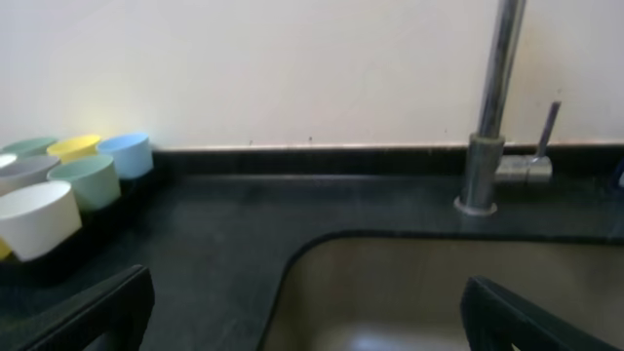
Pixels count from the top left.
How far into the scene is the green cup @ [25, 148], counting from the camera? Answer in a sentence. The green cup @ [25, 148] sits about 52.2cm away.
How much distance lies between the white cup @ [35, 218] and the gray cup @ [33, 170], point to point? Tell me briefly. 16.3cm
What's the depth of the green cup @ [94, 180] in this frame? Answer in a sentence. I'd estimate 39.4cm.
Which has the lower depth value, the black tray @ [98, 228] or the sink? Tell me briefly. Should be the sink.
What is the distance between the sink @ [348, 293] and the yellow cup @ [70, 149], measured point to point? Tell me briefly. Straight line: 48.5cm.
